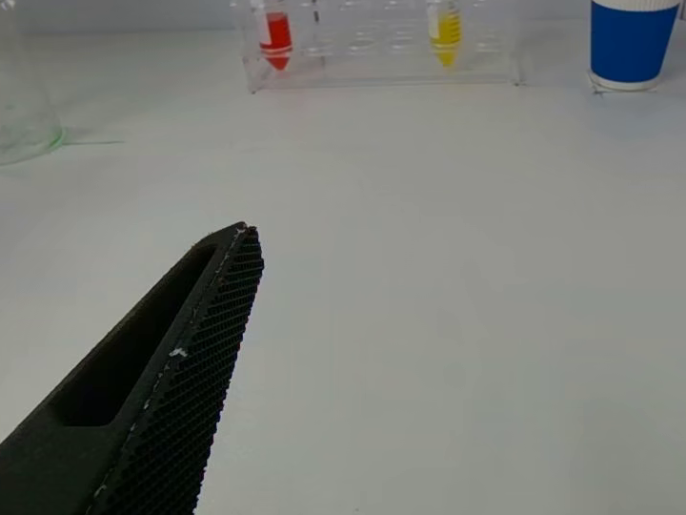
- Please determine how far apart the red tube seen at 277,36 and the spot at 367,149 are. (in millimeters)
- ~158 mm
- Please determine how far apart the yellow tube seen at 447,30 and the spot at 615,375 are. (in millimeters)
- ~351 mm
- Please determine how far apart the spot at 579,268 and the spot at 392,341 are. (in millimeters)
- ~112 mm
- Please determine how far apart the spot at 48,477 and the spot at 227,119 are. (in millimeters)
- ~467 mm
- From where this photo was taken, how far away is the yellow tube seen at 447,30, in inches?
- ~20.2 in
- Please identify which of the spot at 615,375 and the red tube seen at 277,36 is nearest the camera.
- the spot at 615,375
